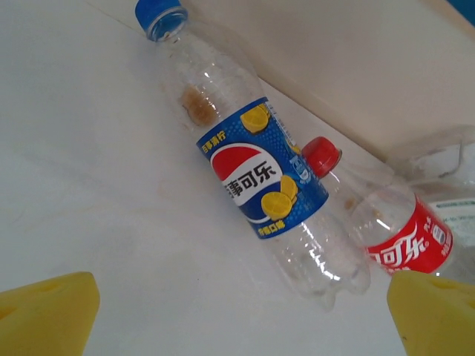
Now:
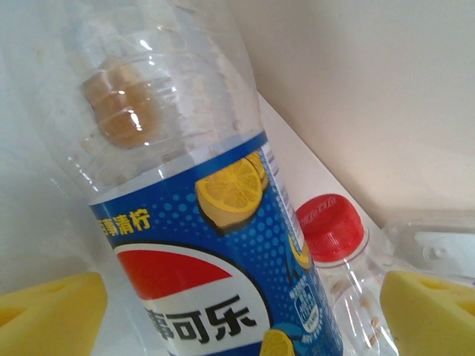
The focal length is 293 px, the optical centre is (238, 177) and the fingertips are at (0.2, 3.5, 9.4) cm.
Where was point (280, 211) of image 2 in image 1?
[278, 127]
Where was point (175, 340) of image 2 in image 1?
[243, 191]
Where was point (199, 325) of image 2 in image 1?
[252, 178]
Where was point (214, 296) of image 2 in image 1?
[256, 162]
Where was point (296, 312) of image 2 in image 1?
[294, 169]
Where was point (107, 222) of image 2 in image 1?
[207, 143]
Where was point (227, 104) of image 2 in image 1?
[245, 86]
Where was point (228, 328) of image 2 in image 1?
[264, 176]
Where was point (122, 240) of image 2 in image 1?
[214, 149]
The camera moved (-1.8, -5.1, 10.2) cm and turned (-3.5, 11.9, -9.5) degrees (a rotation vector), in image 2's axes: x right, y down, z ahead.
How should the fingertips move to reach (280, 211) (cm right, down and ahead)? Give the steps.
In image 1: (278, 127)
Lens distortion: small
Without the rotation = (278, 127) rotated by (3.5, -11.9, 9.5) degrees = (226, 111)
Parallax in y = 111 - 211 = -100 px
Pixels from centre = 111 - 177 = -66 px
Depth = (focal length · move down - pixels from centre · move ahead) / parallax = (293 · (-5.1) - (-66) · 10.2) / (-100) = (-1494.3 - (-673.2)) / (-100) = -821.1 / (-100) = 8.2 cm
Right of the camera = (x - centre x) · depth / focal length = (280 - 238) · 8.2 / 293 = 1.2 cm
Down from the camera = (y - centre y) · depth / focal length = (211 - 177) · 8.2 / 293 = 1.0 cm
From the fingertips = (right, down, depth) - fingertips = (1.2, 1.0, 8.2) - (0.2, 3.5, 9.4) = (1.0, -2.5, -1.2) cm
Between the fingers? no
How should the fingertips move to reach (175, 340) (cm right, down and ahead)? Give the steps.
In image 1: (243, 191)
Lens distortion: small
Without the rotation = (243, 191) rotated by (3.5, -11.9, 9.5) degrees = (181, 169)
Parallax in y = 169 - 340 = -171 px
Pixels from centre = 169 - 177 = -8 px
Depth = (focal length · move down - pixels from centre · move ahead) / parallax = (293 · (-5.1) - (-8) · 10.2) / (-171) = (-1494.3 - (-81.6)) / (-171) = -1412.7 / (-171) = 8.3 cm
Right of the camera = (x - centre x) · depth / focal length = (175 - 238) · 8.3 / 293 = -1.8 cm
Down from the camera = (y - centre y) · depth / focal length = (340 - 177) · 8.3 / 293 = 4.6 cm
From the fingertips = (right, down, depth) - fingertips = (-1.8, 4.6, 8.3) - (0.2, 3.5, 9.4) = (-2.0, 1.1, -1.1) cm
Between the fingers? yes
